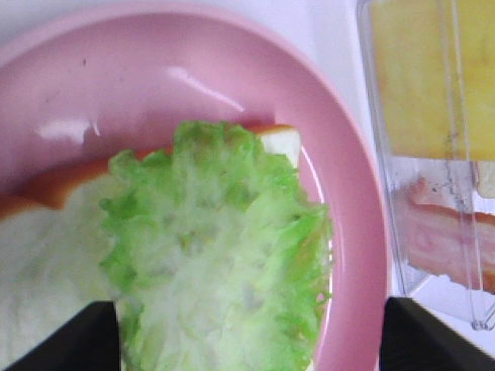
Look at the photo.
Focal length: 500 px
Q: What move in the gripper's own frame would carry the fingertips to the cheese slice at (480, 83)? Give it in centimeters.
A: Travel 10.4 cm to the right, 4.3 cm up and 12.2 cm forward.
